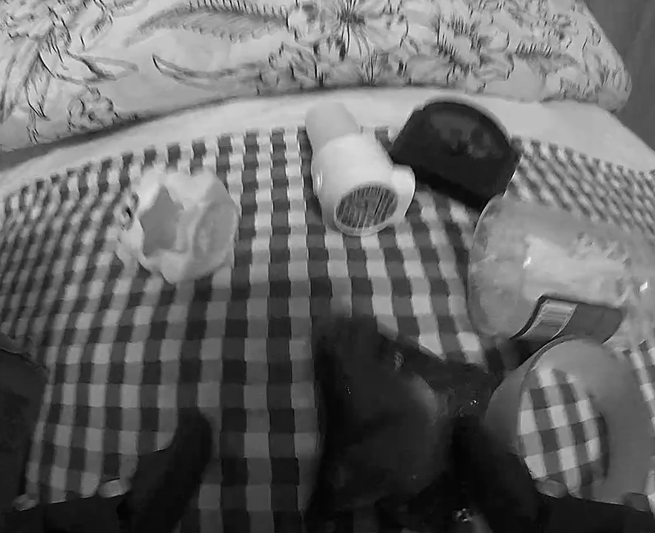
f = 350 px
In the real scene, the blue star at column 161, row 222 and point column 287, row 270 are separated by 6.4 cm, point to point.
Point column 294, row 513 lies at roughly 9.8 cm from the camera.
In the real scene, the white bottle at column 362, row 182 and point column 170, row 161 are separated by 14.6 cm, point to point.
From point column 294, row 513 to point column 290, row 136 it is 22.8 cm.
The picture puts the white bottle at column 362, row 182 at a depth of 16.0 cm.
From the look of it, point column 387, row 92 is 29.9 cm from the camera.
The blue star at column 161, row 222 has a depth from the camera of 13.5 cm.
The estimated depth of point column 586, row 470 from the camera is 10.2 cm.
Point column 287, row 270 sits 16.7 cm from the camera.
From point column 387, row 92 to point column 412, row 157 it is 14.9 cm.
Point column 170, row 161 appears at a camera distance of 22.3 cm.
